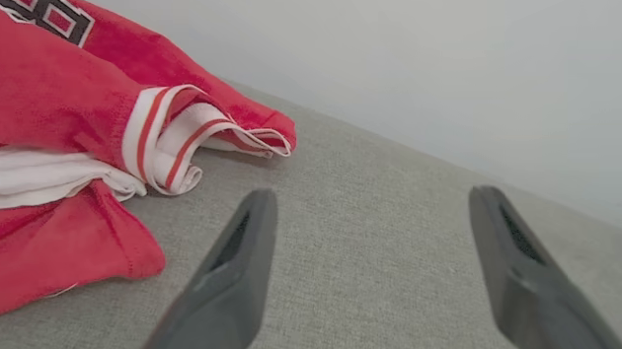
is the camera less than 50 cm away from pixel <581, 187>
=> Nope
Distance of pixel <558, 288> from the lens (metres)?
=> Pixel <558, 288> has a depth from the camera of 0.07 m.
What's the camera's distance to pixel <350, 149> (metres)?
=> Pixel <350, 149> sits 0.42 m from the camera.
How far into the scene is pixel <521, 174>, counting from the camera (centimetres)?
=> The distance from the camera to pixel <521, 174> is 70 cm.
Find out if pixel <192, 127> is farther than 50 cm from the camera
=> Nope
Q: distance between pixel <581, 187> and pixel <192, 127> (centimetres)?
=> The real-world distance between pixel <581, 187> and pixel <192, 127> is approximately 63 cm.
